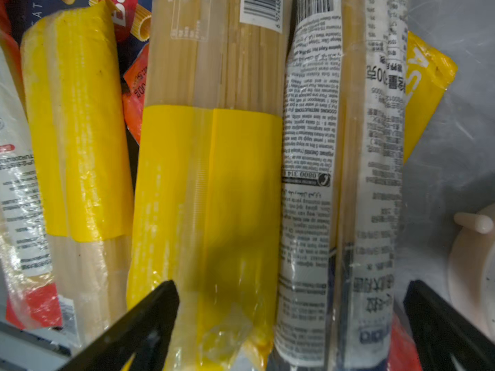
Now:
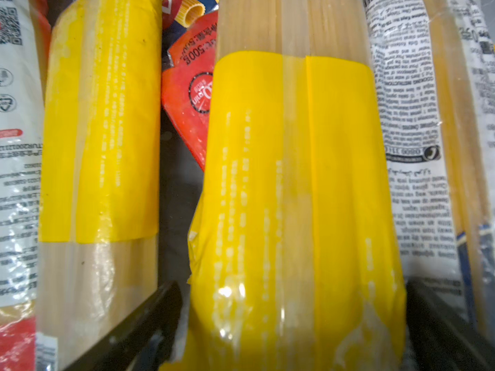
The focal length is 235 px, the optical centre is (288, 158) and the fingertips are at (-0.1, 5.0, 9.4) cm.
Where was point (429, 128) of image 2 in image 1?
[326, 156]
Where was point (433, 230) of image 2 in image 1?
[315, 245]
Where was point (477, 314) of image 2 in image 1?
[333, 306]
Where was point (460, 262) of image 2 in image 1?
[329, 269]
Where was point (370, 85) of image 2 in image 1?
[270, 132]
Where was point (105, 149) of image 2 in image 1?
[81, 171]
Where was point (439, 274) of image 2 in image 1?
[313, 280]
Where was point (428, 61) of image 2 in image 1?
[335, 94]
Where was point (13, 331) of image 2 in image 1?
[42, 292]
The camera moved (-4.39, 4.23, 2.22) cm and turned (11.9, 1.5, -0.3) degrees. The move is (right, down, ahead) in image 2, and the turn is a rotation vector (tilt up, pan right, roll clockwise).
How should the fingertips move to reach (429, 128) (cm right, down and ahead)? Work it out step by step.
Same point in image 1: (326, 156)
Lens distortion: small
Without the rotation = (326, 156) rotated by (-11.9, -1.5, 0.3) degrees = (320, 206)
Parallax in x = 320 − 429 = -109 px
Pixels from centre = 320 − 288 = 32 px
Depth = (focal length × move right − pixels from centre × move ahead) ÷ parallax = (235 × (-4.39) − 32 × 2.22) ÷ (-109) = (-1031.65 − 71.04) ÷ (-109) = -1102.69 ÷ (-109) = 10.1 cm
Right of the camera = (x − centre x) × depth ÷ focal length = (429 − 288) × 10.1 ÷ 235 = 6.1 cm
Down from the camera = (y − centre y) × depth ÷ focal length = (128 − 158) × 10.1 ÷ 235 = -1.3 cm
From the fingertips = (right, down, depth) − fingertips = (6.1, -1.3, 10.1) − (-0.1, 5.0, 9.4) = (6.2, -6.3, 0.7) cm
Between the fingers? no
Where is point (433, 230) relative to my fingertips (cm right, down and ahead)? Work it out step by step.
Same point in image 1: (315, 245)
Lens distortion: small
Without the rotation = (315, 245) rotated by (-11.9, -1.5, 0.3) degrees = (311, 306)
Parallax in x = 311 − 433 = -122 px
Pixels from centre = 311 − 288 = 23 px
Depth = (focal length × move right − pixels from centre × move ahead) ÷ parallax = (235 × (-4.39) − 23 × 2.22) ÷ (-122) = (-1031.65 − 51.06) ÷ (-122) = -1082.71 ÷ (-122) = 8.9 cm
Right of the camera ≈ 5.4 cm
Down from the camera ≈ 2.5 cm
From the fingertips = (right, down, depth) − fingertips = (5.4, 2.5, 8.9) − (-0.1, 5.0, 9.4) = (5.5, -2.5, -0.5) cm
Between the fingers? no
